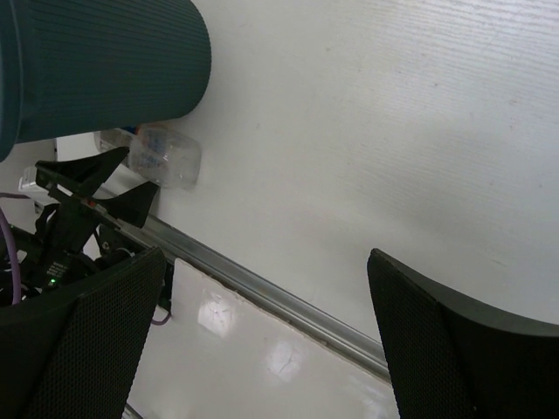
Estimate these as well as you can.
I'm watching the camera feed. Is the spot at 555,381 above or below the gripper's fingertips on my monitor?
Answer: below
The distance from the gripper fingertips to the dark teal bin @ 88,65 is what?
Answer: 256 millimetres
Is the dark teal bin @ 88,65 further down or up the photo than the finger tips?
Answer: up
